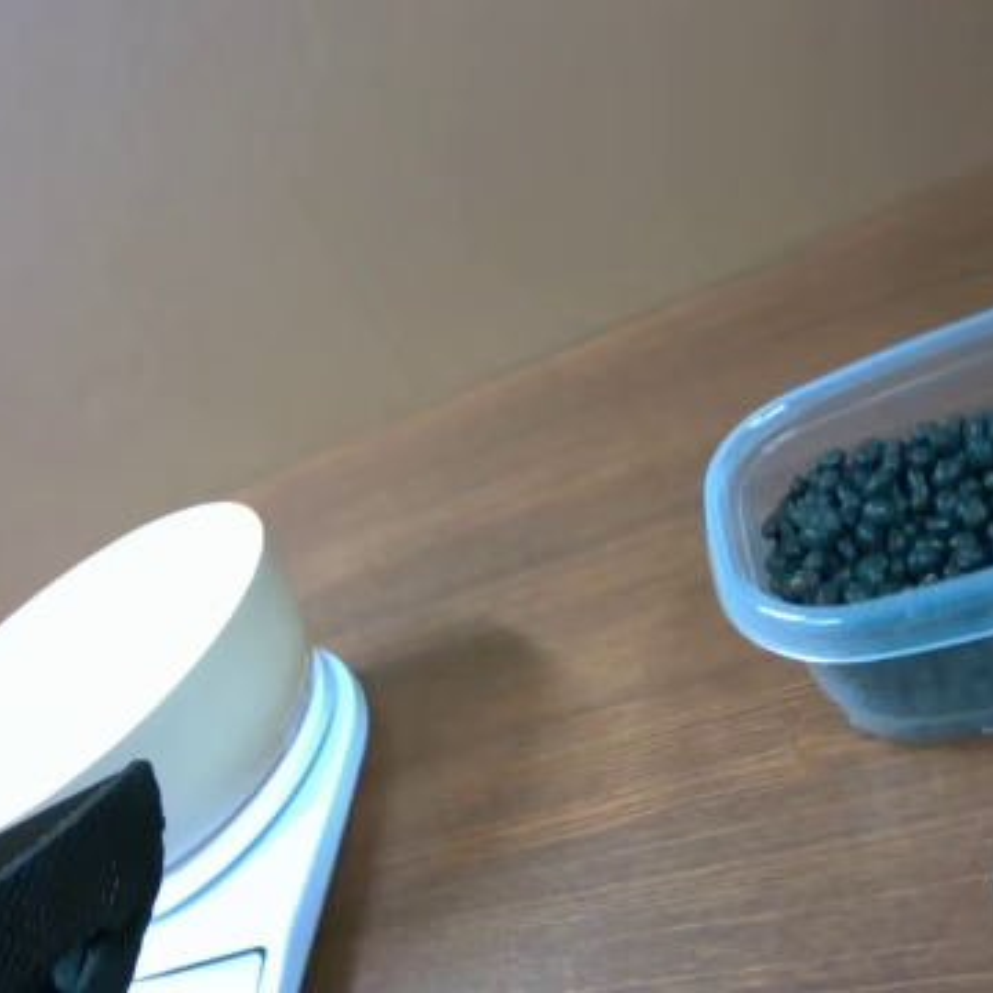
Q: If you guide a person facing the camera toward the small white scale near x=241, y=892 by clock directions, with 12 straight ahead, is it closer to 3 o'clock or 9 o'clock?
A: 3 o'clock
Q: Is it false that the small white scale near x=241, y=892 sits left of the photo's centre?
A: no
Q: If you covered the half of the photo that doesn't show the part of the white bowl near x=144, y=666, which half would stay visible, right or left?
A: left
